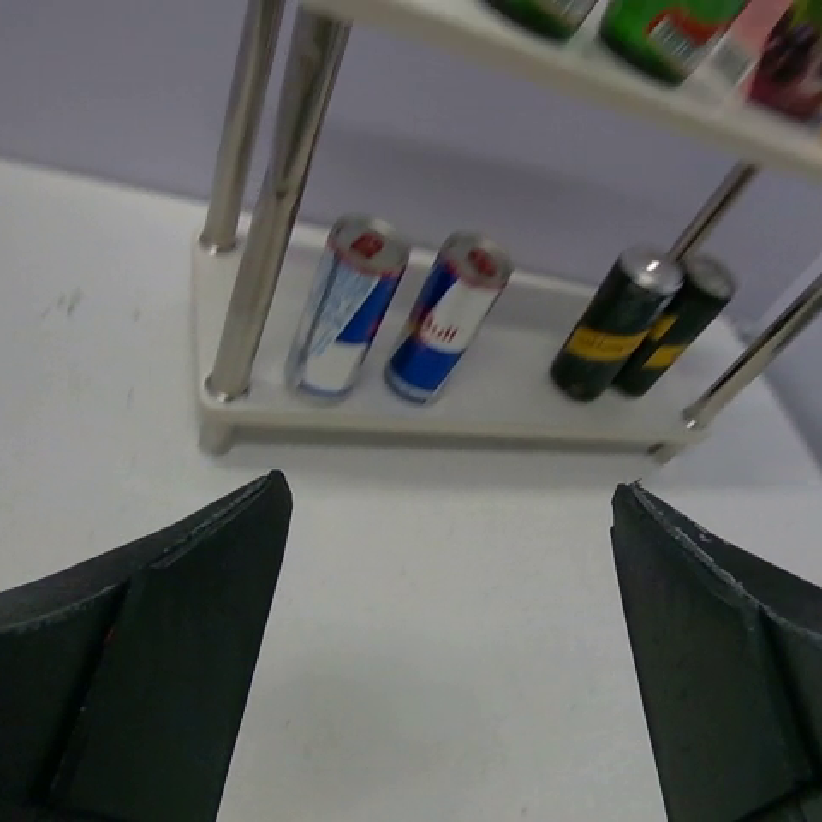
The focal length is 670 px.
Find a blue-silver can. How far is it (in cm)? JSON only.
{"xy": [471, 269], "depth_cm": 45.0}
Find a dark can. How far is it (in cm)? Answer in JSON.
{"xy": [643, 278], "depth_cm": 52.9}
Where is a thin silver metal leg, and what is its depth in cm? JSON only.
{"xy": [319, 38], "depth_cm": 29.9}
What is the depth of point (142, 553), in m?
0.098
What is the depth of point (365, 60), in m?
0.613
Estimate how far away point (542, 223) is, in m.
0.807
